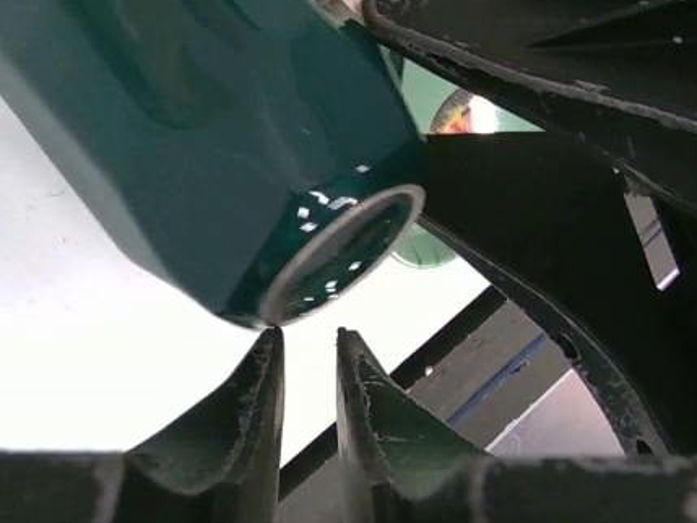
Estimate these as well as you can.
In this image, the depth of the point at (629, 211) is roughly 178 mm.
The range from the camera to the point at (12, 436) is 247 mm.
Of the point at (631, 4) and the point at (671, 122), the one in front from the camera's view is the point at (671, 122).
